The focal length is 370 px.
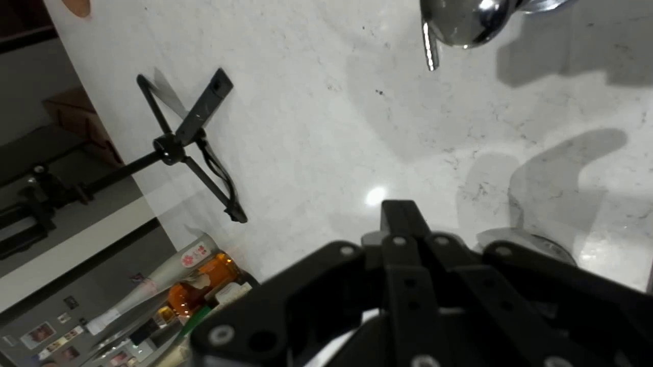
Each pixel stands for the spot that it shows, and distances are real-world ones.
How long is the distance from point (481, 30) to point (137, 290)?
0.84 metres

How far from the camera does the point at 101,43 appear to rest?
719mm

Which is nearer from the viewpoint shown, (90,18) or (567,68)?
(567,68)

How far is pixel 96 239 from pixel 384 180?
7.072ft

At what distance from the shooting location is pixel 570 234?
0.25m

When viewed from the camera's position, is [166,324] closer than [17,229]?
No

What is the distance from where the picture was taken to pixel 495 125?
0.25 meters

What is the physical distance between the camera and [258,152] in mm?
509

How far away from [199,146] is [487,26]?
53.9 centimetres

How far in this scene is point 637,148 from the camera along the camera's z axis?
0.20m

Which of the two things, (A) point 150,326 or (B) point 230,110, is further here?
(A) point 150,326

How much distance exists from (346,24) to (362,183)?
0.515ft

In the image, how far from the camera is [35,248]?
1909mm

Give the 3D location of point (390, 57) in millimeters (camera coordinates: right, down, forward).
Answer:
(45, -95, 280)

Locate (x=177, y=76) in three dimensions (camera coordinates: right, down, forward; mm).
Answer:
(-226, -160, 556)

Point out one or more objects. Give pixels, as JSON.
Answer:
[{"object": "pale chrome round", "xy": [553, 249]}]

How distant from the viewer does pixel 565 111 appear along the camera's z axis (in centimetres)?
21.6

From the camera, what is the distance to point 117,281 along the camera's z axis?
83.75 inches
